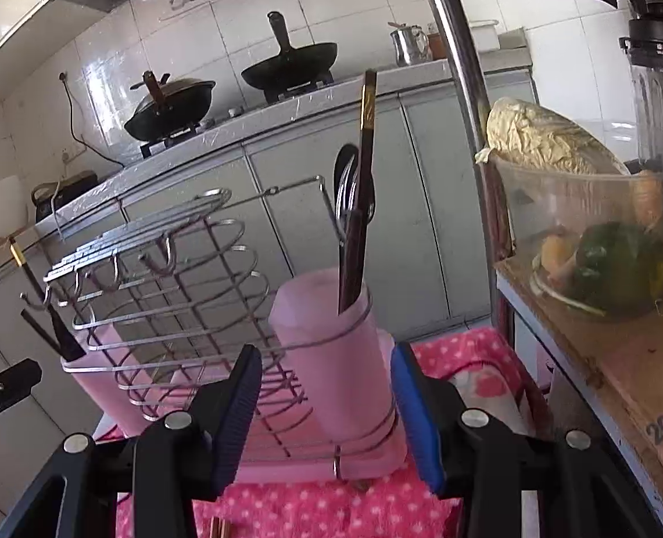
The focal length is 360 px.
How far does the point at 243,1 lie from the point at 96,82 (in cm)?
74.4

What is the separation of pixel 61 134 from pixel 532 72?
1901mm

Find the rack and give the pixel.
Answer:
(169,304)

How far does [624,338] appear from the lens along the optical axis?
241 millimetres

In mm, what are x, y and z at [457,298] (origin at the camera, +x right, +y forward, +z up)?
(378, 1033, -88)

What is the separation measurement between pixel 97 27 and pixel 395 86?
54.75 inches

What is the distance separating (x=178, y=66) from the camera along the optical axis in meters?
1.196

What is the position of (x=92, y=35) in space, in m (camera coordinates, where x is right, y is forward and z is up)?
(-1.075, 1.076, 1.046)

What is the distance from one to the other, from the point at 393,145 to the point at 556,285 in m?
0.607

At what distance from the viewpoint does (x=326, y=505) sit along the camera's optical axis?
25.0cm

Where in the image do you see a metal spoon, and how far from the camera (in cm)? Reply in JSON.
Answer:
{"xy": [347, 194], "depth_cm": 19.9}

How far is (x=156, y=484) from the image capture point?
54 millimetres

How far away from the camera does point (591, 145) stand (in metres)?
0.278

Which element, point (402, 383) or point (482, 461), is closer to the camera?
point (482, 461)

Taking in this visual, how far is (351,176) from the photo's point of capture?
0.645 feet

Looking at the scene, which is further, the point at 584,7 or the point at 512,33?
the point at 512,33

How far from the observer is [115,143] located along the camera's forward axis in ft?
4.298

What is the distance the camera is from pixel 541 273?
353 millimetres

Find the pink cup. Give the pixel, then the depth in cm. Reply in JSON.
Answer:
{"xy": [337, 362], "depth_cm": 20.2}

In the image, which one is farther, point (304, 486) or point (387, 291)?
point (387, 291)
